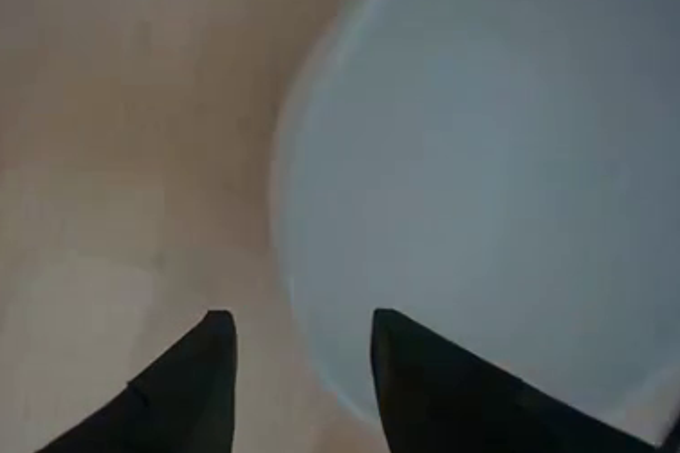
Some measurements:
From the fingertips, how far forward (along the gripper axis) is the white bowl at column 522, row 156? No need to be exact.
About 13 cm.

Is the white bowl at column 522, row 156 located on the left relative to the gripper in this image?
no

